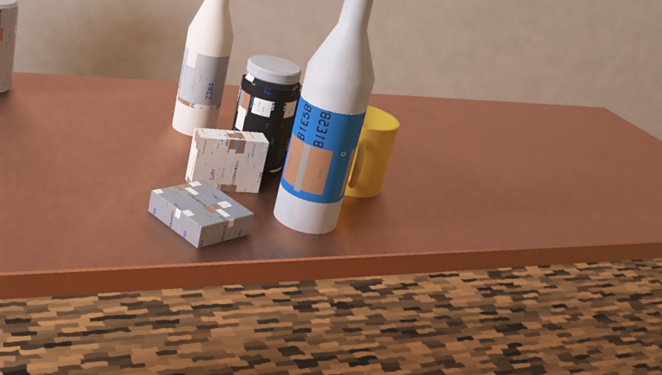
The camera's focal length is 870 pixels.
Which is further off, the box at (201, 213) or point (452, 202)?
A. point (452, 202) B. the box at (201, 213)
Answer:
A
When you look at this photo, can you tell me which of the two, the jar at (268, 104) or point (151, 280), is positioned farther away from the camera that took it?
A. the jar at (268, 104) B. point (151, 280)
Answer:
A
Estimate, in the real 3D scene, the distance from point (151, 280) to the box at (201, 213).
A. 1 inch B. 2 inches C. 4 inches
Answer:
C
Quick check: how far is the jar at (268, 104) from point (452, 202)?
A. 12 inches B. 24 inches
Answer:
A
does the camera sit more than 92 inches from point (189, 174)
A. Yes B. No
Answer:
B
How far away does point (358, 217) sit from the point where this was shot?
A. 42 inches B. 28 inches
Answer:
A
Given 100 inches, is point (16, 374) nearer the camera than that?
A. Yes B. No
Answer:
A
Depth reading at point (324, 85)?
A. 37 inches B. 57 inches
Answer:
A
